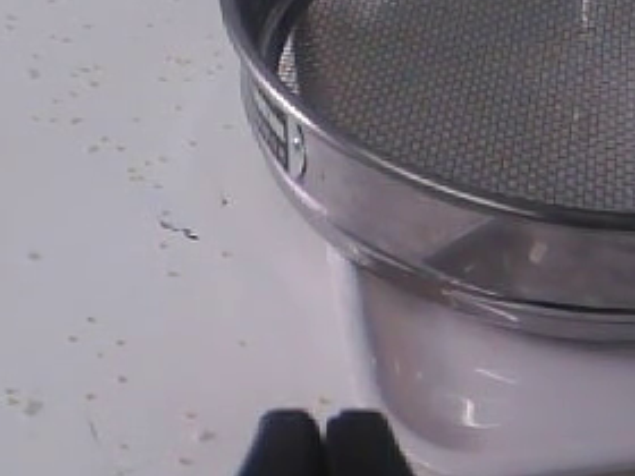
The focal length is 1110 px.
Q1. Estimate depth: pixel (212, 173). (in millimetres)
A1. 342

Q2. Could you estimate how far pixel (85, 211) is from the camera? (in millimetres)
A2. 333

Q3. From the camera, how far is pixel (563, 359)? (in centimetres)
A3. 28.9

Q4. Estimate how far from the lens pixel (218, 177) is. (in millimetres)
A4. 340

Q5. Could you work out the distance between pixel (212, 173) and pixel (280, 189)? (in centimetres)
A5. 4.2

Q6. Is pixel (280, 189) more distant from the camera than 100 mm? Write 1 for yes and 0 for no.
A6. 1

